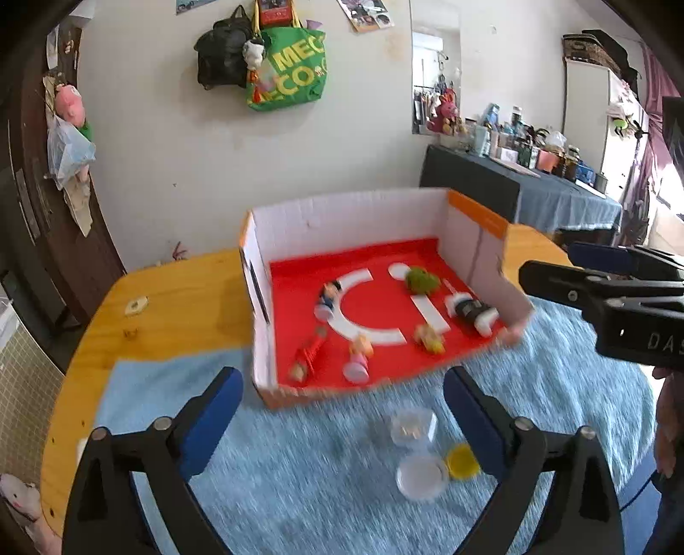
Next, the distance between the dark-haired figurine at (328,297) and the blue towel at (299,470). No need to be exact. Write numbers in words.
Answer:
twenty centimetres
Need depth of the white lid at (421,476) from the camera. No need to be exact. Write numbers in words.
Answer:
seventeen centimetres
Tell me which of the dark-haired figurine at (328,297) and the blue towel at (299,470) is more distant from the lens.
Answer:
the dark-haired figurine
distance from camera to the green leafy toy at (421,280)? No need to be exact. Write numbers in words.
Answer:
thirty-three centimetres
Is the yellow cap at (461,465) more distant from the camera than 8 centimetres?
Answer:
yep
For this image, determine the depth of the red toy at (308,357). No need to be exact. Write numbers in words.
Answer:
twenty-five centimetres
